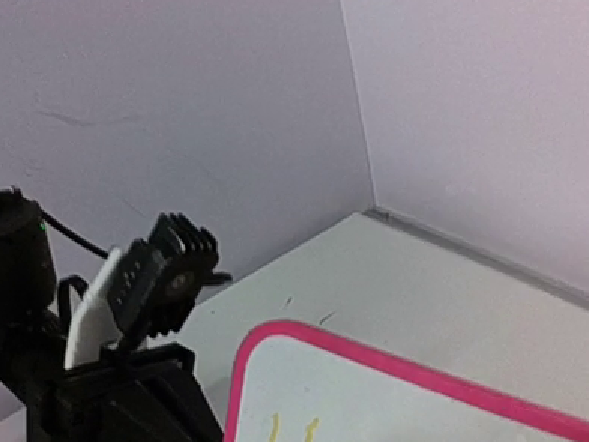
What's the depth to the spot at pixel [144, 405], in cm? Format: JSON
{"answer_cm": 21.0}
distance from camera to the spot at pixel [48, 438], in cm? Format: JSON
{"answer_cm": 19.4}
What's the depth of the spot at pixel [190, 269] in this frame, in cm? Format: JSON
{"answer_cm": 21.1}
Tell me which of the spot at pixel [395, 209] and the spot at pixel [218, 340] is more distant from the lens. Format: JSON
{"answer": "spot at pixel [395, 209]"}
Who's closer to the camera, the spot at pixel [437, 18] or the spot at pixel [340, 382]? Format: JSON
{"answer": "spot at pixel [340, 382]"}
